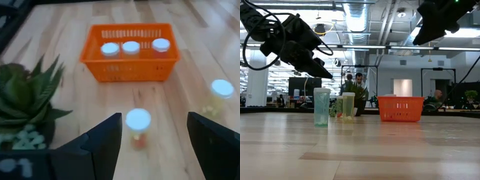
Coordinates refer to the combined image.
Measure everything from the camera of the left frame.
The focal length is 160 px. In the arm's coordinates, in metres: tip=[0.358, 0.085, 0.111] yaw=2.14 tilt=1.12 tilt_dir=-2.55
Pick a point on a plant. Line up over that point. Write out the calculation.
Plant: pixel (18, 95)
Spot straight below the gripper: (154, 174)
Gap right in the image ≈ -0.123 m
Gap up in the image ≈ 0.035 m
Image right, in the arm's axes = (cos(yaw), sin(yaw)) = (cos(2.14), sin(2.14)) = (-0.539, 0.842)
Image up, in the arm's axes = (-sin(yaw), cos(yaw)) = (-0.842, -0.539)
Move = gap right · image right + gap up · image up = -0.123 · (-0.539, 0.842) + 0.035 · (-0.842, -0.539) = (0.037, -0.122) m
Goal = tip + move = (0.358, 0.085) + (0.037, -0.122) = (0.395, -0.037) m
Length of the move = √(0.037² + (-0.122)²) = 0.127 m
Lined up to begin with (within 0.02 m)? 0.127 ≥ 0.02, so no
